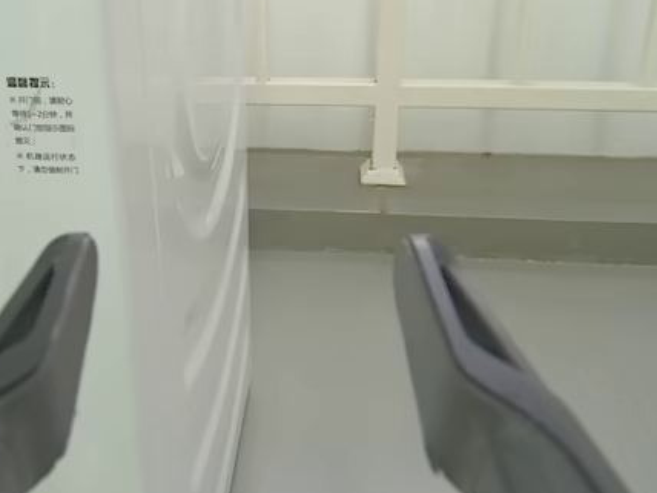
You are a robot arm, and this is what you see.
Tell me: the spot at x=149, y=36 or the spot at x=321, y=263, which is nearer the camera? Answer in a sentence. Answer: That would be the spot at x=149, y=36.
Let me know the depth of the spot at x=404, y=22. Answer in a sentence. Answer: It's roughly 107.9 cm from the lens.
Distance of the spot at x=178, y=289 from the lens? Tell me briefly. Answer: About 44.4 cm from the camera.
Work out how far the spot at x=557, y=102 is from the camera's viewpoint. Tell me briefly. Answer: Close to 115.1 cm.
is the spot at x=544, y=2 closer than 190 cm to the camera Answer: Yep
